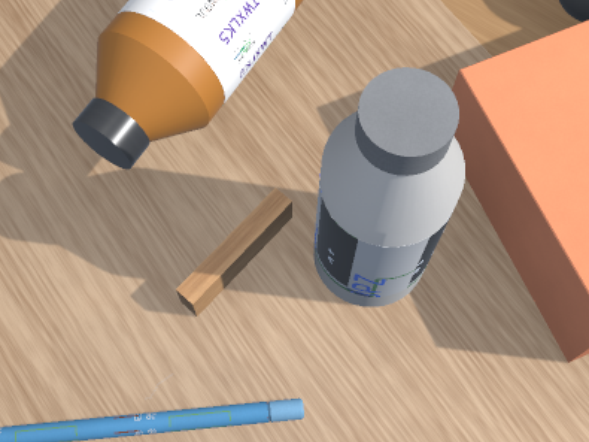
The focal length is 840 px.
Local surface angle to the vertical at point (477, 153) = 0°
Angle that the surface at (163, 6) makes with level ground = 7°
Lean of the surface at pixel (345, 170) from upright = 25°
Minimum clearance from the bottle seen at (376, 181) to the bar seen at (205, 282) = 13 millimetres
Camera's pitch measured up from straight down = 22°
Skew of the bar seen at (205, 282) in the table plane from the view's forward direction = 40°
